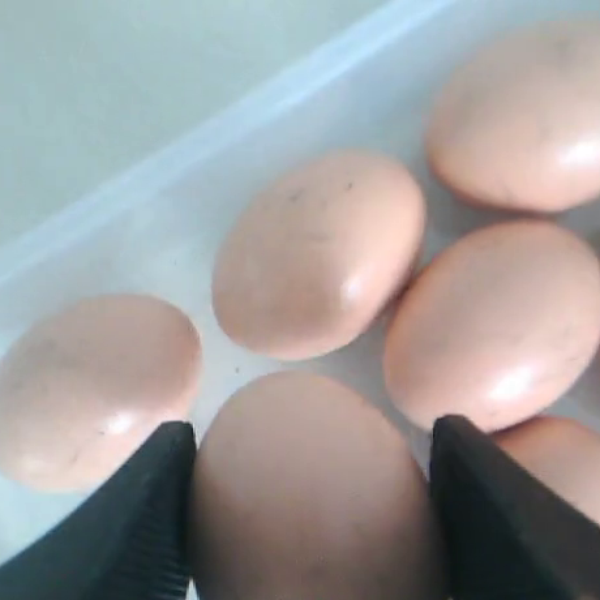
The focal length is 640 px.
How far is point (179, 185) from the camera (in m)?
0.189
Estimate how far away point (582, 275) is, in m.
0.139
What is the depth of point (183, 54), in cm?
18.9
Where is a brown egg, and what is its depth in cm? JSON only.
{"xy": [316, 531], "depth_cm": 9.1}
